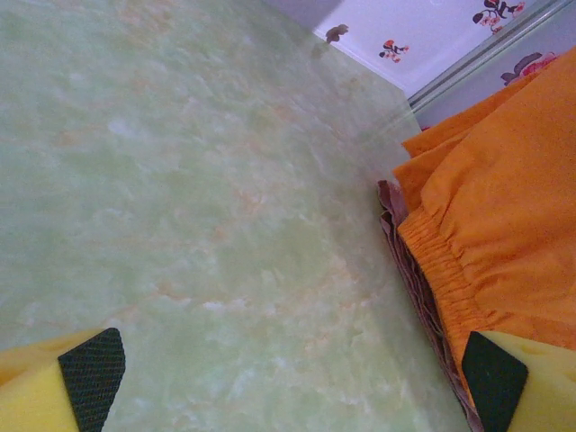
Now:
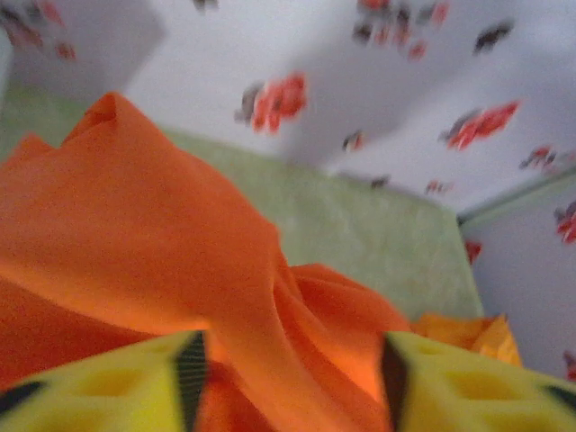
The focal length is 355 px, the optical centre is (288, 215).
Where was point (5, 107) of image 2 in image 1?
out of view
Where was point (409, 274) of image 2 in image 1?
[377, 131]
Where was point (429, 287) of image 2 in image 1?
[398, 148]
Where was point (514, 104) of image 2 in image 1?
out of view
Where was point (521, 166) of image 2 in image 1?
[475, 19]
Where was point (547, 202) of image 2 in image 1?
[495, 68]
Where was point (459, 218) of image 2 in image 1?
[408, 103]
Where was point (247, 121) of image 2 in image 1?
out of view
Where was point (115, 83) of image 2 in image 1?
out of view
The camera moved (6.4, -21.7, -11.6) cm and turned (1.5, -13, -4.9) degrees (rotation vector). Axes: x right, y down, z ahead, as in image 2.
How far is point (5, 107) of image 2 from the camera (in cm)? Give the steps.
Same point in image 1: out of view, so can't triangulate
Depth by eye ~ 41.0 cm
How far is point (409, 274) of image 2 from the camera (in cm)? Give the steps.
Same point in image 1: (377, 131)
Lens distortion: small
Corrected for the turn = (377, 131) rotated by (-1.5, 13, 4.9) degrees = (476, 146)
Shift in y = 146 - 274 = -128 px
Pixels from centre = 146 - 215 = -69 px
Depth = (focal length * move down - pixels from centre * move ahead) / shift = (355 * (-21.7) - (-69) * (-11.6)) / (-128) = (-7703.5 - 800.4) / (-128) = -8503.9 / (-128) = 66.4 cm
